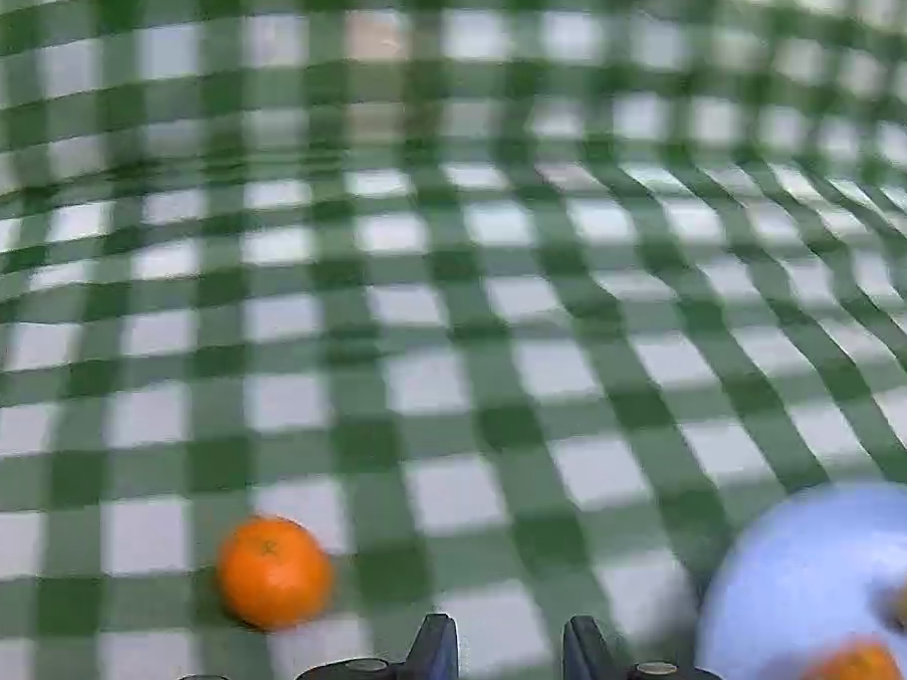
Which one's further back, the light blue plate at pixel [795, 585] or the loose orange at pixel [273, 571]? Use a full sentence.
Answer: As for the light blue plate at pixel [795, 585] and the loose orange at pixel [273, 571], the farther away is the light blue plate.
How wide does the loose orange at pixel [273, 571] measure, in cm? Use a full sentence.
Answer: Measured across, the loose orange at pixel [273, 571] comes to 4.1 centimetres.
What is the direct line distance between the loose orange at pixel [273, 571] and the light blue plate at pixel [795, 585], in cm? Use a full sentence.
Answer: distance from the loose orange at pixel [273, 571] to the light blue plate at pixel [795, 585] is roughly 19.4 centimetres
